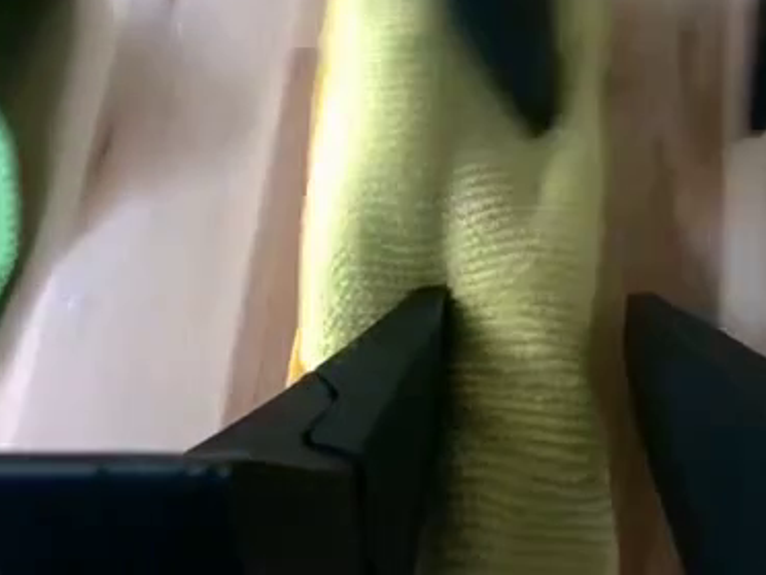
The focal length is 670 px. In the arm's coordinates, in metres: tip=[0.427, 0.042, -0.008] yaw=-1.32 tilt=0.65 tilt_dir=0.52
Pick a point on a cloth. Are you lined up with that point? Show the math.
Cloth: at (454, 203)
Going straight down, the gripper lands at: (546, 325)
Error right in the picture ≈ -0.013 m
Error up in the picture ≈ 0.019 m
Picture right, in the arm's axes = (cos(yaw), sin(yaw)) = (cos(-1.32), sin(-1.32)) = (0.248, -0.969)
Picture up, in the arm's axes = (-sin(yaw), cos(yaw)) = (0.969, 0.248)
Move = error right × picture right + error up × picture up = -0.013 × (0.248, -0.969) + 0.019 × (0.969, 0.248) = (0.015, 0.017) m
New position = tip + move = (0.427, 0.042) + (0.015, 0.017) = (0.442, 0.059) m
Length of the move = √(0.015² + 0.017²) = 0.023 m
Lined up (within 0.02 m)? 0.023 ≥ 0.02, so no
